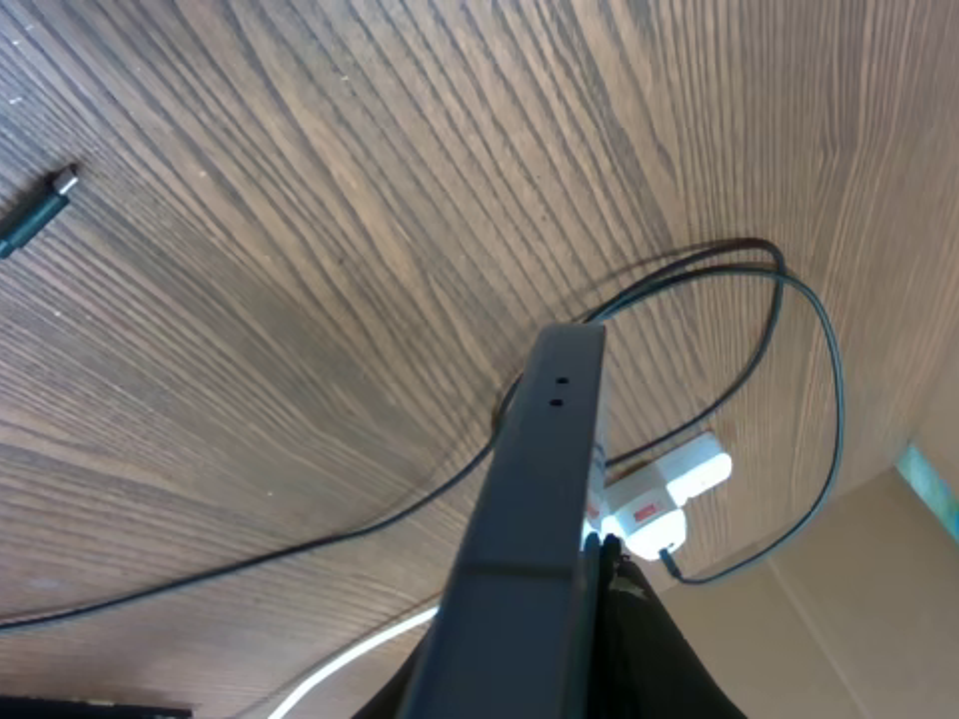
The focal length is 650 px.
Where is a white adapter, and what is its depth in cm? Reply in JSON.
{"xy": [646, 498], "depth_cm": 49.9}
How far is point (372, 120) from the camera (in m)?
0.220
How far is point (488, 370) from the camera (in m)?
0.351
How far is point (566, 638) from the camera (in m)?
0.064
